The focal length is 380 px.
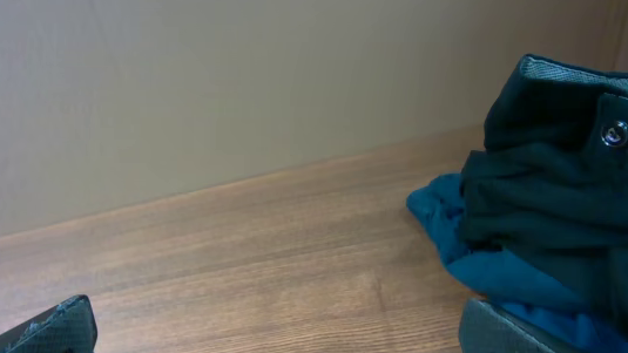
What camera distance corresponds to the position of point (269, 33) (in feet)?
1.721

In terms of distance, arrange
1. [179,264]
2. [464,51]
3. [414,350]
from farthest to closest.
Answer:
[464,51]
[179,264]
[414,350]

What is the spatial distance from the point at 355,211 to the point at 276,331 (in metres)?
0.192

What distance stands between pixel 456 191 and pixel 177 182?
0.430 meters

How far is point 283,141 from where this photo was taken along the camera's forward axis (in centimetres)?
60.2

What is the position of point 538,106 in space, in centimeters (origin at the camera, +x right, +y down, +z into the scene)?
(13.5, -4.2, 23.8)

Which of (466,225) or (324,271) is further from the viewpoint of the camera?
(324,271)

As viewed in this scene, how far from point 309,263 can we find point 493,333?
0.329 metres

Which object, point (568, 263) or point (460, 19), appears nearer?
point (568, 263)

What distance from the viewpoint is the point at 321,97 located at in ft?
1.891

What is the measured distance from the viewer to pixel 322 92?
0.572 metres

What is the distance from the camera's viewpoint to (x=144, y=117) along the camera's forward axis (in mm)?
561

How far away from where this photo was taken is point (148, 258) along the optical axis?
0.474m

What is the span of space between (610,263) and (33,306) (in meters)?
0.553

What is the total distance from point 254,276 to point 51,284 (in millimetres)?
285

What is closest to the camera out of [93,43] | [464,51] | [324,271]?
[324,271]

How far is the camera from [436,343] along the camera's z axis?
0.961 ft

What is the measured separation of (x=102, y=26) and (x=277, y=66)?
0.801ft

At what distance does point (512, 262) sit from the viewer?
268mm

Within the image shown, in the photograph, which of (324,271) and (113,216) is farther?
(113,216)

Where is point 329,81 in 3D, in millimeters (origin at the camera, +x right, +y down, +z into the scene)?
(21, -140, 565)

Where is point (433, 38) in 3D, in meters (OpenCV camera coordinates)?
(0.169, -0.197, 0.552)

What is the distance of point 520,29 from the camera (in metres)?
0.560
